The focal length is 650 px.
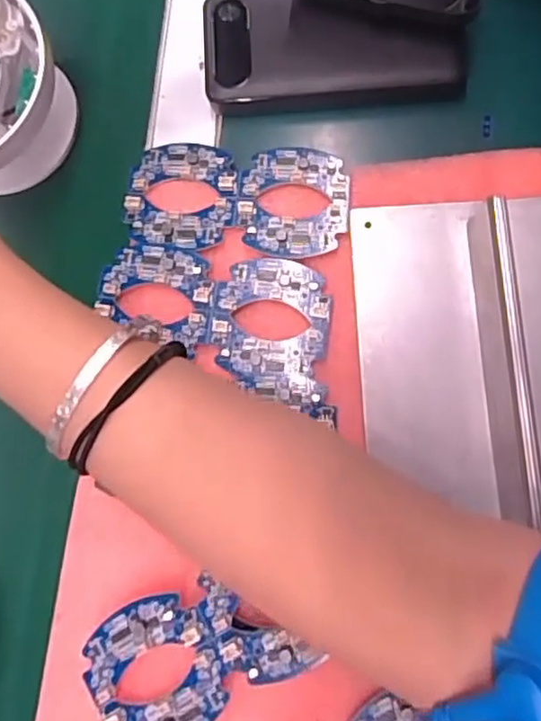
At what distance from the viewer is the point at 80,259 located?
0.440 meters

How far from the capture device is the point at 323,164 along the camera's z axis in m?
0.365

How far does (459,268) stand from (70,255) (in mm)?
252

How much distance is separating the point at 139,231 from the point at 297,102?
120mm

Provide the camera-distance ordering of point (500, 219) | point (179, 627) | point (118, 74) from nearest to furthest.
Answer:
1. point (500, 219)
2. point (179, 627)
3. point (118, 74)

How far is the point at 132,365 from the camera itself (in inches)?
9.44

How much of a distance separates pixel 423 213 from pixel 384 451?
131mm

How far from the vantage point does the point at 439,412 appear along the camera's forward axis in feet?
1.154

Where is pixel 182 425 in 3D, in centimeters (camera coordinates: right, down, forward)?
(-2.9, 1.9, 23.7)

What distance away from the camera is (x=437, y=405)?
35.2cm

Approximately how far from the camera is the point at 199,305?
1.202 ft

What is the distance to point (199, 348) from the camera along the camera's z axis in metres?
0.369

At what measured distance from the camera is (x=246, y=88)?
0.359 metres

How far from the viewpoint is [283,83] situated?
1.180ft

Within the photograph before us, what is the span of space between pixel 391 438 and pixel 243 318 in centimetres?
10.3

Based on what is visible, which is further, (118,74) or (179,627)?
(118,74)

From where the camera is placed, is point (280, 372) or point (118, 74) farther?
point (118, 74)

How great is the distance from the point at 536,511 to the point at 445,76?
9.48 inches

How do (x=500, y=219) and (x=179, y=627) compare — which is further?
(x=179, y=627)

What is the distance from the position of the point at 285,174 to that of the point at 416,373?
0.444 ft

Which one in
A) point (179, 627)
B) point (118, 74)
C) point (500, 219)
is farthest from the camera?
point (118, 74)

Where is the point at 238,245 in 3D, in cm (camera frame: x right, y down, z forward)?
(-1.7, -6.8, 36.7)

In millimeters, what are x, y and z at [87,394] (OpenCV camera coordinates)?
(-61, 8, 238)
